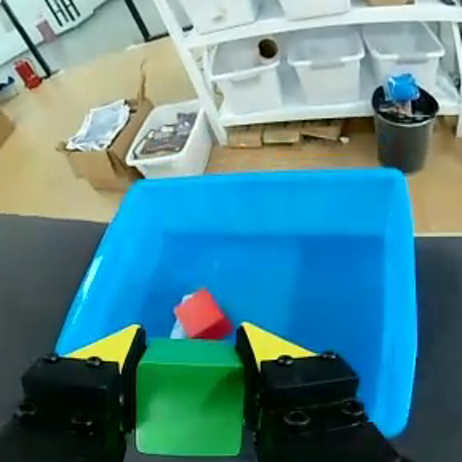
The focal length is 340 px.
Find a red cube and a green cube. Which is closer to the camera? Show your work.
Red cube: pixel (202, 312), depth ≈ 23.2 cm
Green cube: pixel (189, 397), depth ≈ 8.6 cm
Depths: 8.6 < 23.2
Closer: green cube
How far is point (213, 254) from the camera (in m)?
0.297
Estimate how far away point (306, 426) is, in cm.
6.3
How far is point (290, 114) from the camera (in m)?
1.342
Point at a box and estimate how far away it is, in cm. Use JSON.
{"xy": [342, 272], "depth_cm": 24.2}
